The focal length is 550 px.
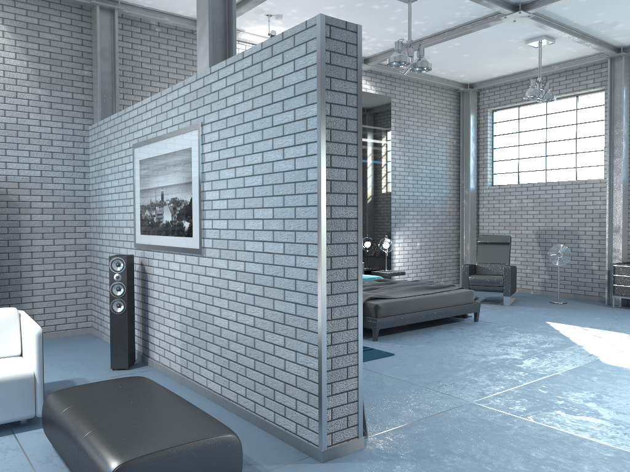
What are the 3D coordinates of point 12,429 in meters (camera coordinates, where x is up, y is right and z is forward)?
(-1.27, -1.99, 3.58)

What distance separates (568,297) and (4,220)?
8583mm

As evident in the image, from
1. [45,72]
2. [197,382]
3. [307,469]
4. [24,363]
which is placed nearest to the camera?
[307,469]

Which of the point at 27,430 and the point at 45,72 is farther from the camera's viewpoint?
the point at 45,72

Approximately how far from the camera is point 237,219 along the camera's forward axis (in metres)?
3.77

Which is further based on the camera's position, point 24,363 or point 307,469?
point 24,363

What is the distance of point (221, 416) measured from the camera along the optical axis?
3.79 meters

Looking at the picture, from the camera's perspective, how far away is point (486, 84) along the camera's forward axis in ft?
34.0

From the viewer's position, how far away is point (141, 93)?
694 centimetres

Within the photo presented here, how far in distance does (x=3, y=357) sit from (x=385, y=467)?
2881mm

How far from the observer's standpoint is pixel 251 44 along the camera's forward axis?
26.0 ft

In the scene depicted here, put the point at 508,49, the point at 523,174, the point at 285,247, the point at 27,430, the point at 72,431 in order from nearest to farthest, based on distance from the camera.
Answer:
the point at 72,431 < the point at 285,247 < the point at 27,430 < the point at 508,49 < the point at 523,174

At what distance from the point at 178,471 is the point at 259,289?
131 centimetres

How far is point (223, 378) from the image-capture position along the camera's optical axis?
13.1ft

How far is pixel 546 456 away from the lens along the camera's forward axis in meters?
3.13

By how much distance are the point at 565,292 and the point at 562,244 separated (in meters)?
0.83

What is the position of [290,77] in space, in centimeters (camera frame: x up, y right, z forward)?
(94, -15, 324)

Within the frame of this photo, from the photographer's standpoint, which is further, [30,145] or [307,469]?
[30,145]

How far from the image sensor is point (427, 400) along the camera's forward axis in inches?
162

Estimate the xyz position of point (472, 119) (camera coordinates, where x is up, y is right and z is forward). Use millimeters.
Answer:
(2265, 3066, 10601)

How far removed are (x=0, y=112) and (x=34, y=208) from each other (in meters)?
1.10

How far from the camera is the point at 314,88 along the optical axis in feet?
10.0

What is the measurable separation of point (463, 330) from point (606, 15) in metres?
4.48
